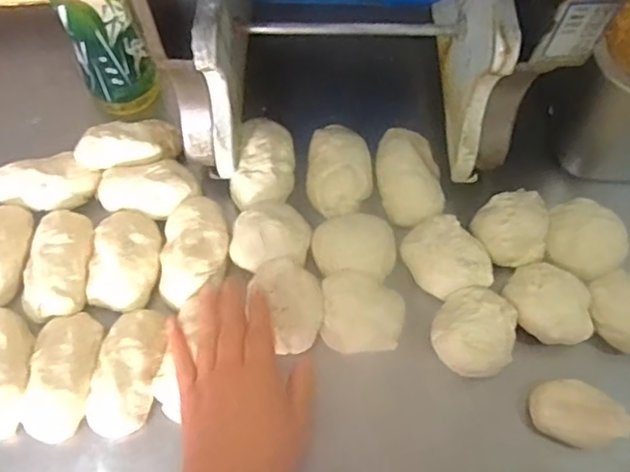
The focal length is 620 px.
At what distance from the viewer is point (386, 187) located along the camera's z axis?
567 mm

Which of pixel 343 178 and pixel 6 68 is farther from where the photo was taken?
pixel 6 68

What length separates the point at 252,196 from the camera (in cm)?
55.3

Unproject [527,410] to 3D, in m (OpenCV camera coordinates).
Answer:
(0.163, 0.135, 0.475)

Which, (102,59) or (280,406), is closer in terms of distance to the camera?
(280,406)

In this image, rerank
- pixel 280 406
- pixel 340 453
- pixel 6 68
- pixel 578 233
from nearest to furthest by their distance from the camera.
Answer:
pixel 280 406 → pixel 340 453 → pixel 578 233 → pixel 6 68

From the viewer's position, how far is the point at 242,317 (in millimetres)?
450

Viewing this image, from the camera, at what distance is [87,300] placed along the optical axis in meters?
0.519

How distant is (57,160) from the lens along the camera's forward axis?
0.561 m

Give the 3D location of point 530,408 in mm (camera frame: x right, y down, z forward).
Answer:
(165, 133, 475)

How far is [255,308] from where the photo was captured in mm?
449

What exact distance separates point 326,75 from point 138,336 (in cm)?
35.2

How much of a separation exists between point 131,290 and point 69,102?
0.828 feet

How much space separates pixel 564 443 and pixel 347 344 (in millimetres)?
176

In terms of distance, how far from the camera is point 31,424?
469 millimetres

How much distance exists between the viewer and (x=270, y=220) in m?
0.524

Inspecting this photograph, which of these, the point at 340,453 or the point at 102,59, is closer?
the point at 340,453

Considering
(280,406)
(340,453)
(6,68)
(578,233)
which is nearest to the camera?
(280,406)

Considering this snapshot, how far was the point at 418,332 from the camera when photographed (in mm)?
510

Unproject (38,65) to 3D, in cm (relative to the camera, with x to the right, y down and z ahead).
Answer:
(-29.3, -18.0, 65.1)

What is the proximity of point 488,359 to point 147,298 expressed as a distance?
11.18 inches

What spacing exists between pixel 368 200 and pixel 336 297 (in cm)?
11.7

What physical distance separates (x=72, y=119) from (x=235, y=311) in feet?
1.073
